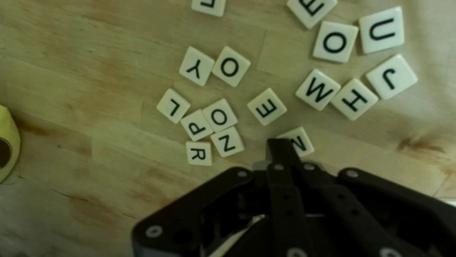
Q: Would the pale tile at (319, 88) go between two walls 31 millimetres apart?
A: Yes
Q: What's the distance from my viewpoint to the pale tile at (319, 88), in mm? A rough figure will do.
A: 151
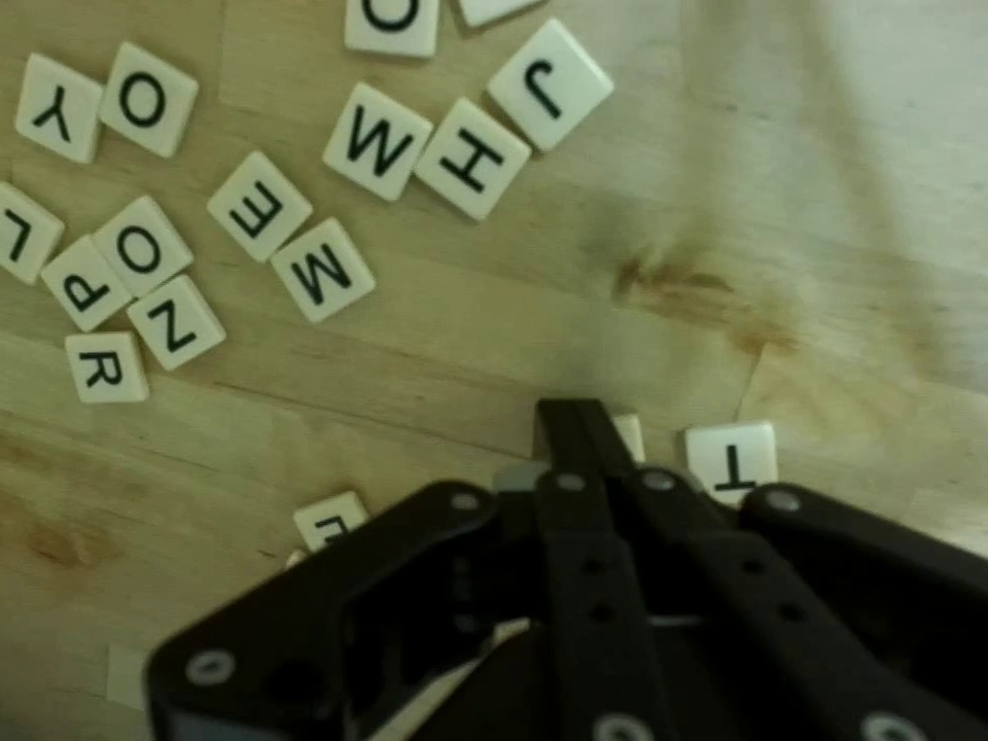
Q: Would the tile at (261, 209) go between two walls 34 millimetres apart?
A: Yes
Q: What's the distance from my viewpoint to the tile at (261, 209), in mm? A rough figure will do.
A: 172
